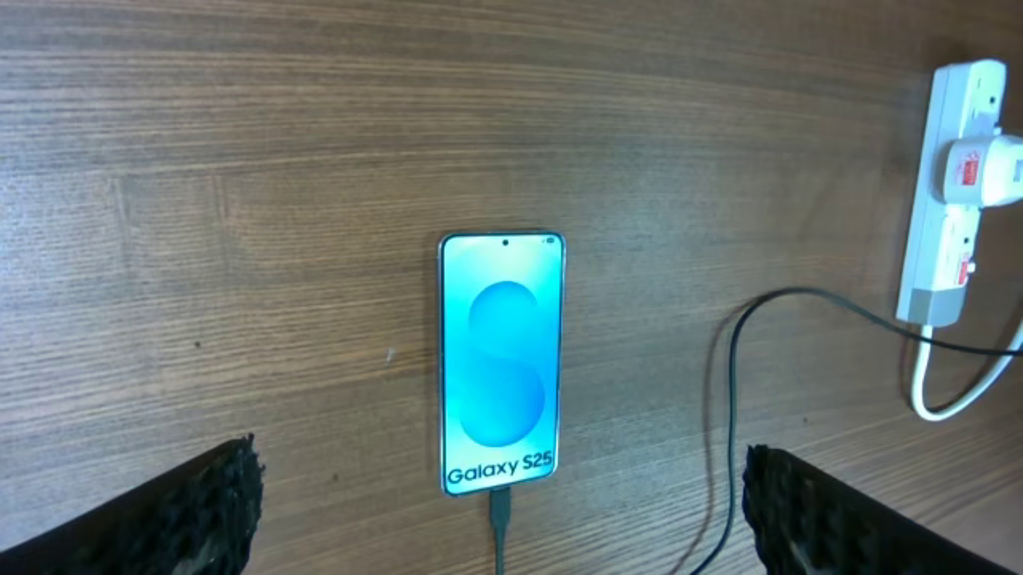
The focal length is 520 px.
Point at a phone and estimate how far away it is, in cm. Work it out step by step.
Location: (502, 265)
Edge pixels: (501, 232), (501, 484)
Size in pixels = 484 - 232 = 252 px
True size ≈ 14.4 cm
Distance from the camera = focal length × true size / size in pixels = 520 × 14.4 / 252 = 29.7 cm
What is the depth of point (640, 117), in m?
0.301
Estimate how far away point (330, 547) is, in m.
0.270
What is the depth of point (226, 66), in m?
0.215
